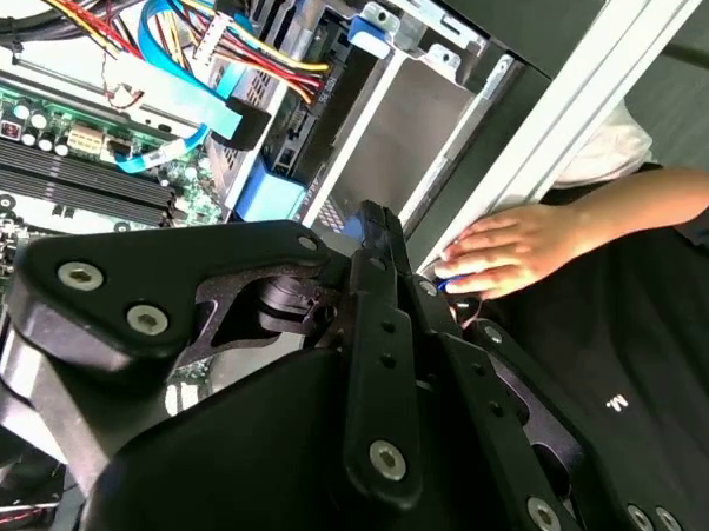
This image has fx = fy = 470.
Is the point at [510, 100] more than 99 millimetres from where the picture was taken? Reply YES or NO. YES
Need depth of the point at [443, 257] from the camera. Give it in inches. Depth: 20.2 inches.
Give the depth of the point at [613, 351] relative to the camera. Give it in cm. It's roughly 65.4 centimetres from the lens.
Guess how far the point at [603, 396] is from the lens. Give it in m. Close to 0.664 metres.
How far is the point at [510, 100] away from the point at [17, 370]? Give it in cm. My estimate is 20.7 centimetres.
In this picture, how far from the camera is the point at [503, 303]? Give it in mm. 853 millimetres.
